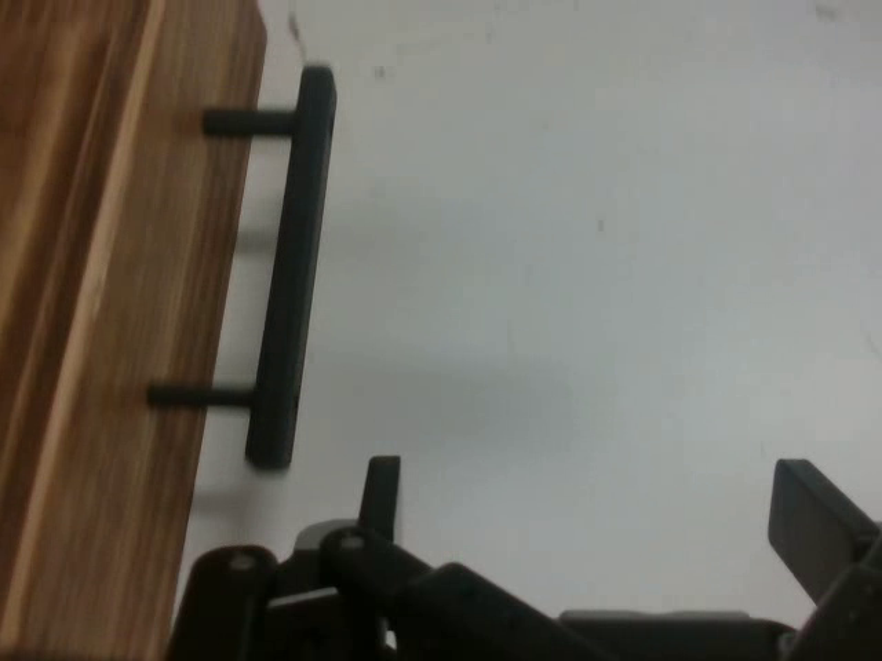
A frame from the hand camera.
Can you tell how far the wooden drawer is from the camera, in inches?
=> From the viewpoint of this photo, the wooden drawer is 11.5 inches away.
